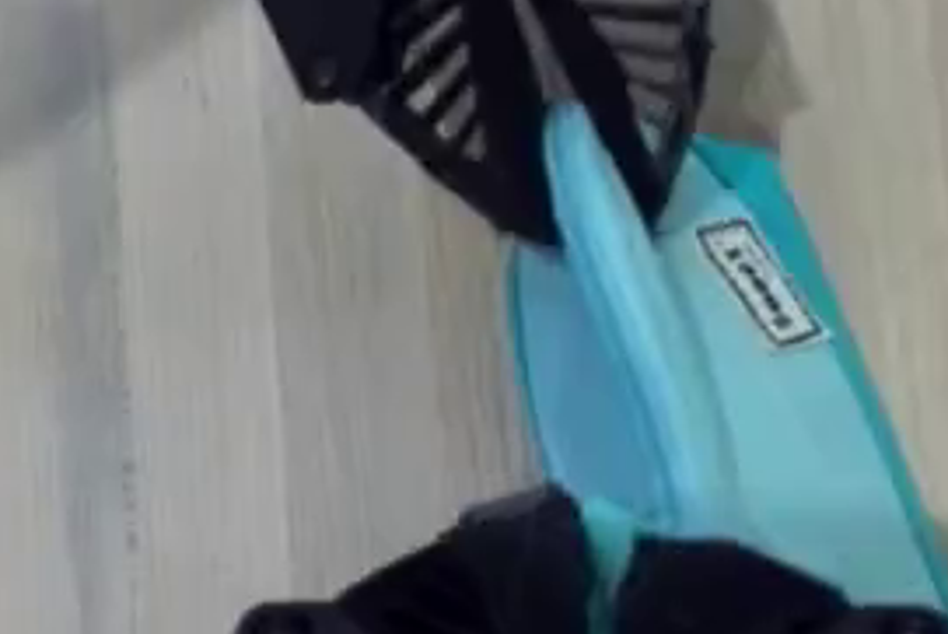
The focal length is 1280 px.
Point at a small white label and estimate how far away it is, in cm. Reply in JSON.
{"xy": [736, 250], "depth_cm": 27.8}
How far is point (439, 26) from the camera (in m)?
0.24
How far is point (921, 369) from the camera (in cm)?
31.9
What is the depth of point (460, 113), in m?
0.25
